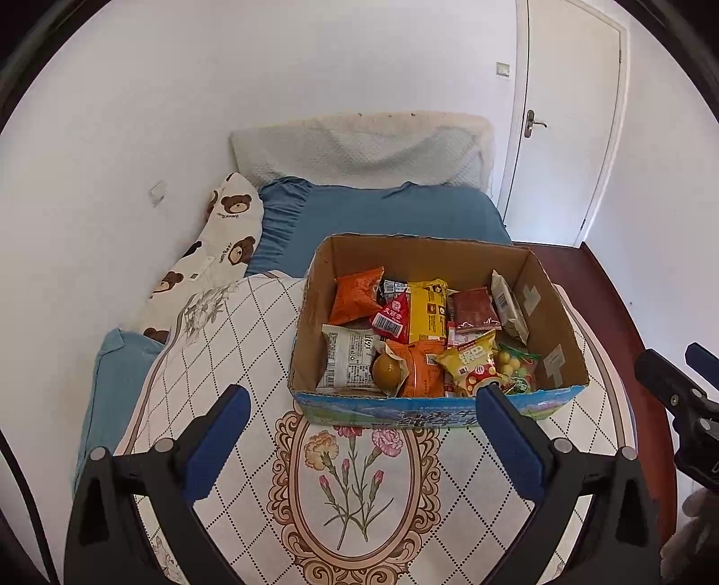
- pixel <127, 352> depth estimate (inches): 27
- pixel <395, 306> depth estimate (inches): 14
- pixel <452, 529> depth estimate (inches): 9
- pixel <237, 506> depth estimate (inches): 10
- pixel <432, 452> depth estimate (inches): 12
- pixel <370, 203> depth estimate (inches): 55
